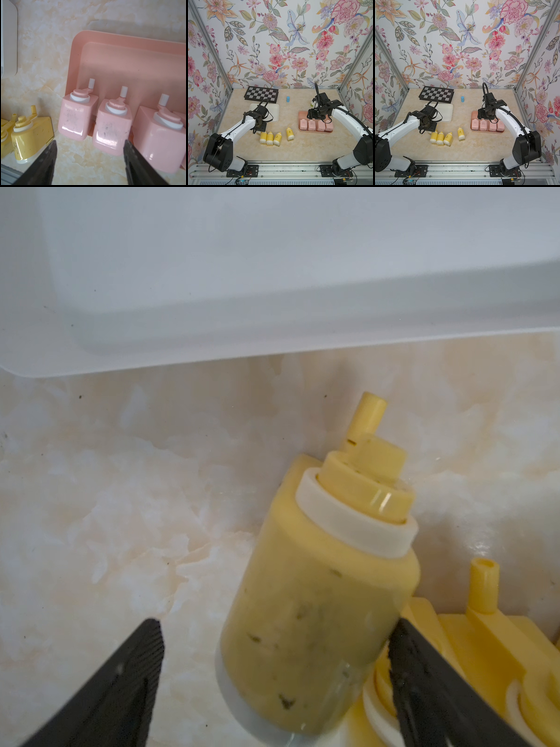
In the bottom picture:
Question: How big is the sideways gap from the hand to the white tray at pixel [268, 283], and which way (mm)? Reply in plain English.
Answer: Roughly 4 millimetres to the left.

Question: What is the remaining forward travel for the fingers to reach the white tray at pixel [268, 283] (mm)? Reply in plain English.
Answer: About 94 millimetres, forward only.

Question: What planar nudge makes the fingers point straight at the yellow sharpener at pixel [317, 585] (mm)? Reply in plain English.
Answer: It needs 10 millimetres to the right and 27 millimetres up.

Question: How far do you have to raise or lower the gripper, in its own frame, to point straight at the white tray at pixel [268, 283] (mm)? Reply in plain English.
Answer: Around 91 millimetres up, I think.

